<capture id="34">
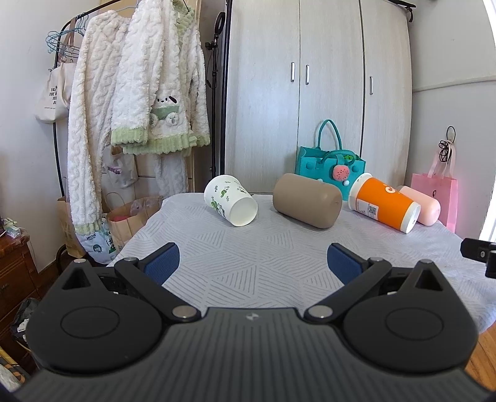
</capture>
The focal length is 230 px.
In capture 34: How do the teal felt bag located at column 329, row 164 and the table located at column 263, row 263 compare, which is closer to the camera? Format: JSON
{"estimate": "table"}
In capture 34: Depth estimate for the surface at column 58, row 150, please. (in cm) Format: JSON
{"estimate_cm": 92.2}
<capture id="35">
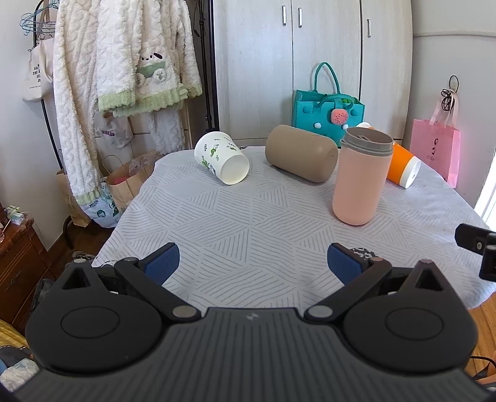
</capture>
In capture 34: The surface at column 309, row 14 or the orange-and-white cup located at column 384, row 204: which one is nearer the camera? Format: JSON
{"estimate": "orange-and-white cup located at column 384, row 204"}
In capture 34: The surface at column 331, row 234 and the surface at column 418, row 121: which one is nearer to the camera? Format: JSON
{"estimate": "surface at column 331, row 234"}
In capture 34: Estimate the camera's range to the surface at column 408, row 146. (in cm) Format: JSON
{"estimate_cm": 109.8}
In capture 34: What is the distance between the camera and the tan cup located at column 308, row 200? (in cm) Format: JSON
{"estimate_cm": 36.0}
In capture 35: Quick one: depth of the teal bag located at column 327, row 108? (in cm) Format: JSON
{"estimate_cm": 82.6}
